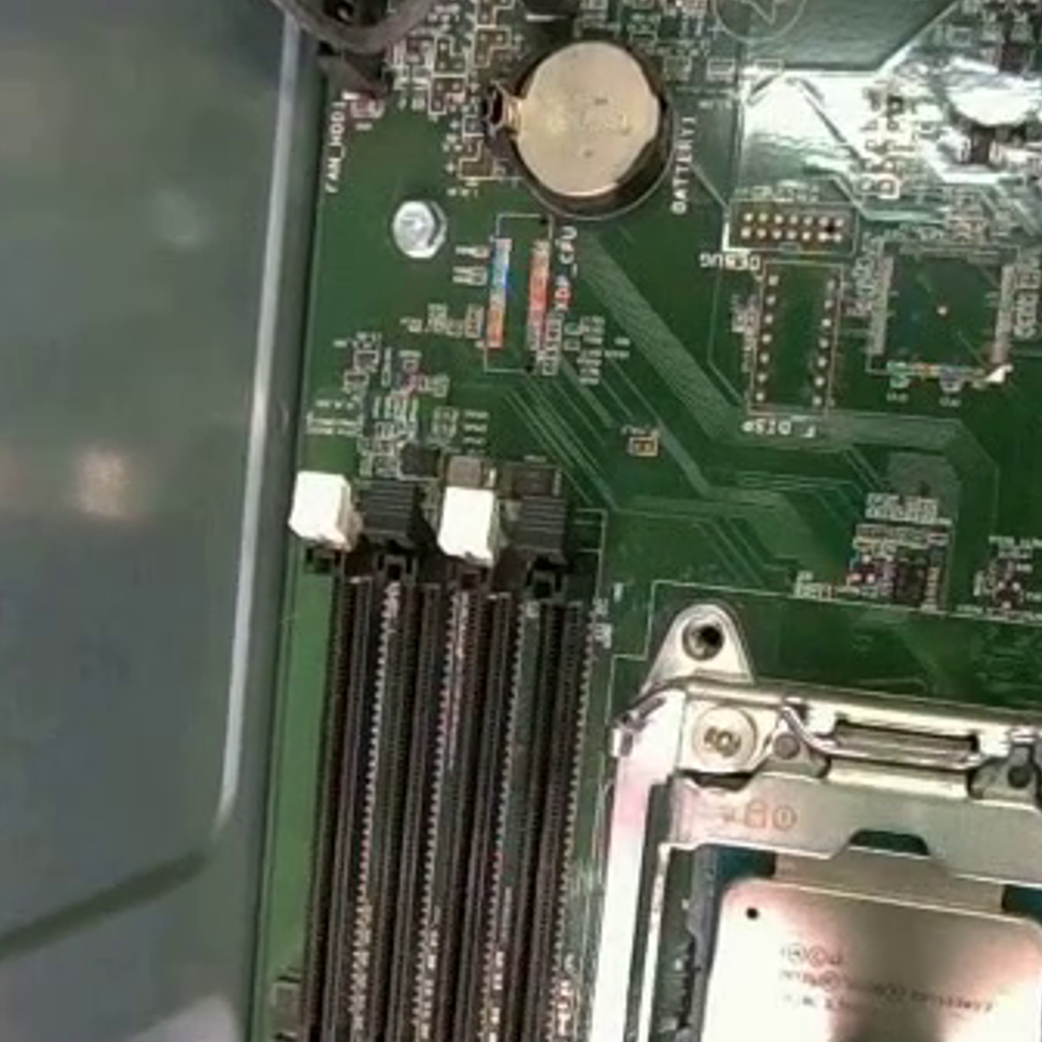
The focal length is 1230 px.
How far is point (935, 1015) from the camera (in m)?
0.154
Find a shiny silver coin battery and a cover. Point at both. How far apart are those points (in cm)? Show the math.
Shiny silver coin battery: pixel (587, 128), depth ≈ 15.9 cm
Cover: pixel (705, 795), depth ≈ 16.3 cm
Difference across the image ≈ 8.8 cm
Depth difference = 16.3 − 15.9 = 0.4 cm
Distance = √(difference across the image² + depth difference²) = √(8.8² + 0.4²) = 8.8 cm
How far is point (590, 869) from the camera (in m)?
0.171
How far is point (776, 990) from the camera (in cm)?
15.9
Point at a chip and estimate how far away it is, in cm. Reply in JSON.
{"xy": [879, 962], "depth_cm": 15.5}
